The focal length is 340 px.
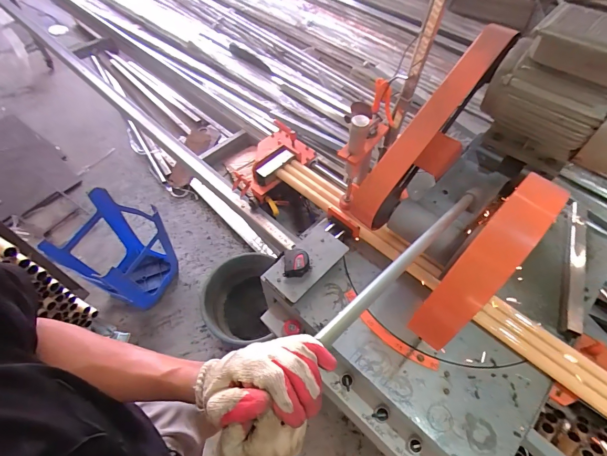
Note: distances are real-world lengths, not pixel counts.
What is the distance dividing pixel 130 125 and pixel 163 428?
6.487 feet

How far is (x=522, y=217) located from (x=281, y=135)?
81.0 cm

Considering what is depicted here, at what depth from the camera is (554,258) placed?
85.0 centimetres

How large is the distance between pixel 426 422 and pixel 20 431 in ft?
2.17

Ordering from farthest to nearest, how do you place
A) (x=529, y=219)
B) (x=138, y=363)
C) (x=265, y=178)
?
1. (x=265, y=178)
2. (x=529, y=219)
3. (x=138, y=363)

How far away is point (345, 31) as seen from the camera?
2.44 m

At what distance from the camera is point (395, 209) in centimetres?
75.5

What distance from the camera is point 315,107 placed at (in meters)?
2.05

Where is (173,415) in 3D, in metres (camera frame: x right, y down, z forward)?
(-0.250, 0.358, 0.648)

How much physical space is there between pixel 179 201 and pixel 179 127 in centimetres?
56.5

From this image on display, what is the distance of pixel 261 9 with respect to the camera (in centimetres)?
247.2

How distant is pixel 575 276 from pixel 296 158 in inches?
31.09

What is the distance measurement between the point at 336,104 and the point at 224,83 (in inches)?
31.29

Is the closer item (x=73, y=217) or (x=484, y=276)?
(x=484, y=276)

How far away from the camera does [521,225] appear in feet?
1.71

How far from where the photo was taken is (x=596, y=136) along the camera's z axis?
0.63 m

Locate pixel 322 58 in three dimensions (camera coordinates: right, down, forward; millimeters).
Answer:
(126, -1146, 2289)

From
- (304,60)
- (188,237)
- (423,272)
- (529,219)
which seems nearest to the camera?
(529,219)

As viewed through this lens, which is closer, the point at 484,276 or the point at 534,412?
the point at 484,276

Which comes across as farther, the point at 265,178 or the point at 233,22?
the point at 233,22

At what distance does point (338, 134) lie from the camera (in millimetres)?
1919

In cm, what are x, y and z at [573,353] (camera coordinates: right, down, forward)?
(57.2, 26.5, 71.7)

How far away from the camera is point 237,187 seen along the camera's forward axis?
1.09 m
